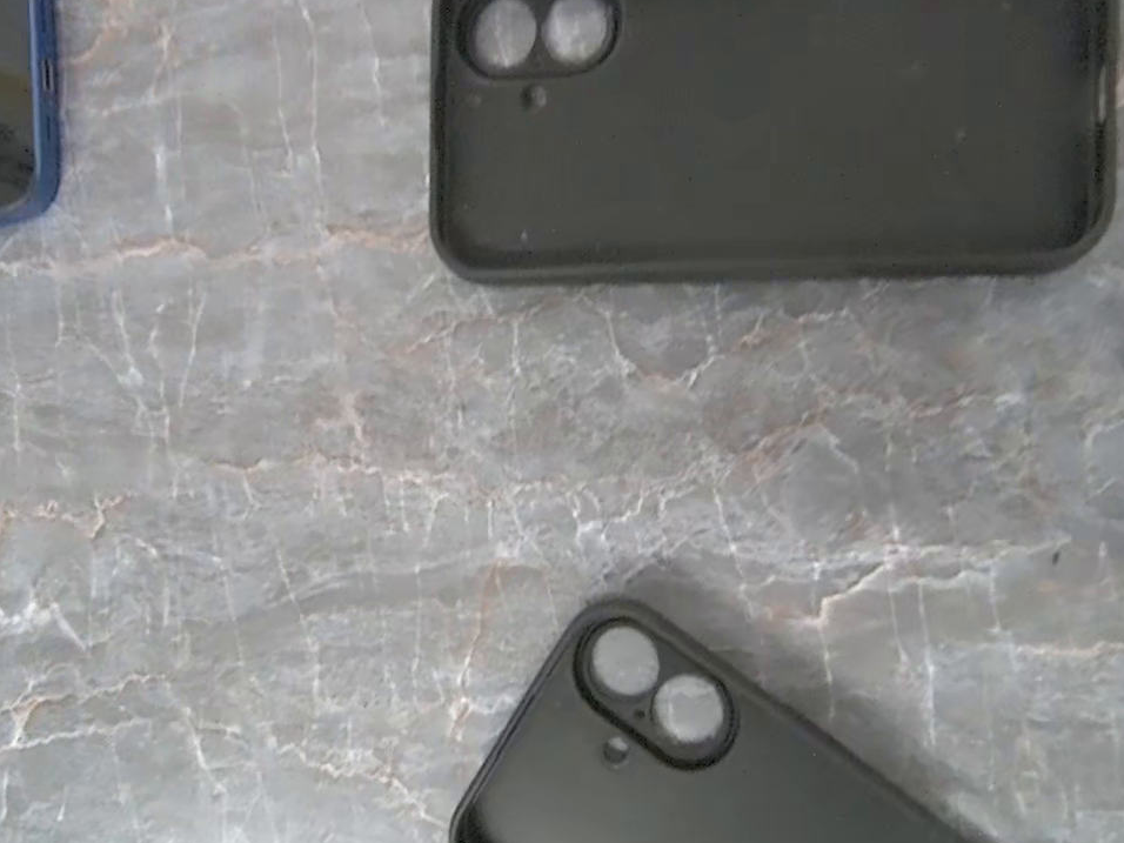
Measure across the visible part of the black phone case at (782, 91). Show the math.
Actual size ≈ 15.2 cm
Endpoints: (433, 98), (1112, 85)
Size in the image = sqrt((1112 - 433)^2 + (98 - 85)^2) = 679 px
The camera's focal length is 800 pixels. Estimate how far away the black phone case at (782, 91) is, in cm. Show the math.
Distance from the camera = focal length * actual size / size in the image = 800 * 15.2 / 679 = 17.9 cm
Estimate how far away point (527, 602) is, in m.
0.19
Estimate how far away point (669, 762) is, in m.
0.18
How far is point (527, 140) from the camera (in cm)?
19.3
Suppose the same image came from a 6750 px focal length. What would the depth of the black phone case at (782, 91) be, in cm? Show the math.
Distance from the camera = focal length * actual size / size in the image = 6750 * 15.2 / 679 = 151.1 cm
